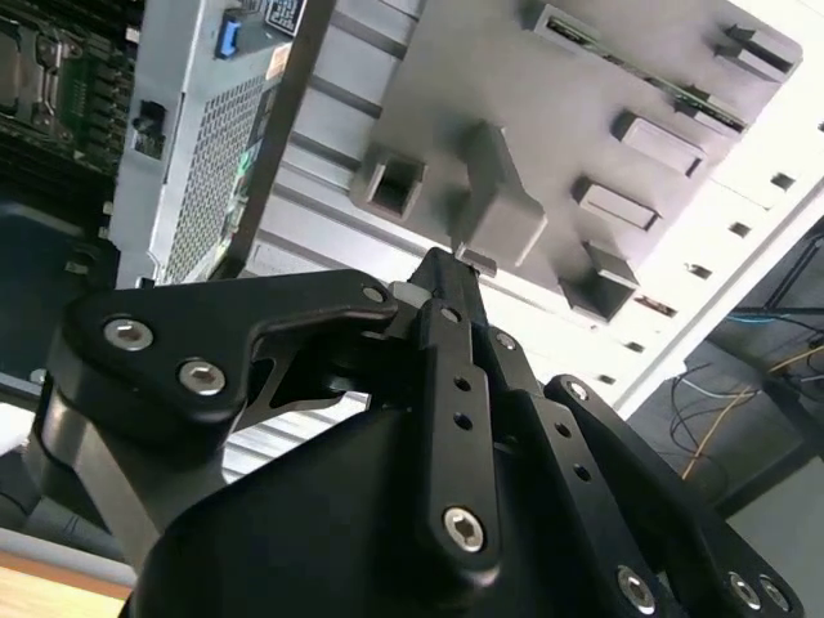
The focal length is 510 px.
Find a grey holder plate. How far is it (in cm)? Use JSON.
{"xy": [608, 148], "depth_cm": 33.4}
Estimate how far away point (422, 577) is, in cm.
6.1
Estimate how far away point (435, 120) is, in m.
0.33
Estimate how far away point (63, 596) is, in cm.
86.1
